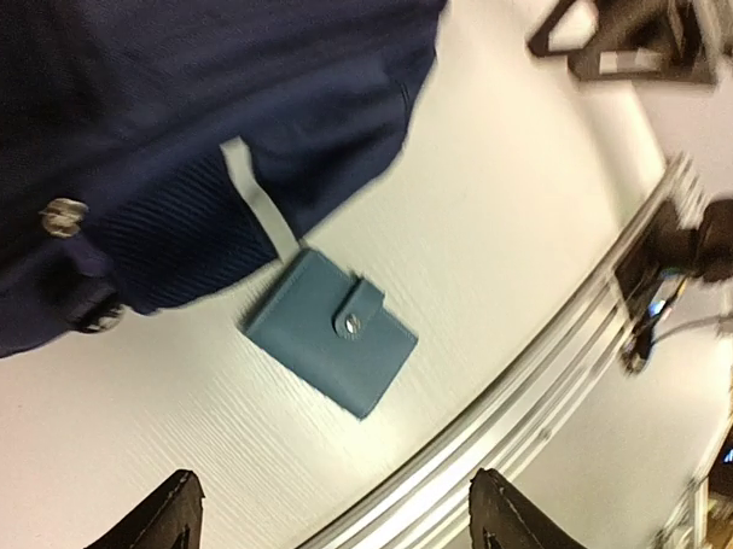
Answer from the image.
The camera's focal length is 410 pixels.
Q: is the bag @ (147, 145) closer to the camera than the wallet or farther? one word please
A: closer
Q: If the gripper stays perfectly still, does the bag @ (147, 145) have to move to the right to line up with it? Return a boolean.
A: true
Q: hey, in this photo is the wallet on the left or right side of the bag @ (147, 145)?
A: right
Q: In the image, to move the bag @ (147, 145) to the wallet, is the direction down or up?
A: down
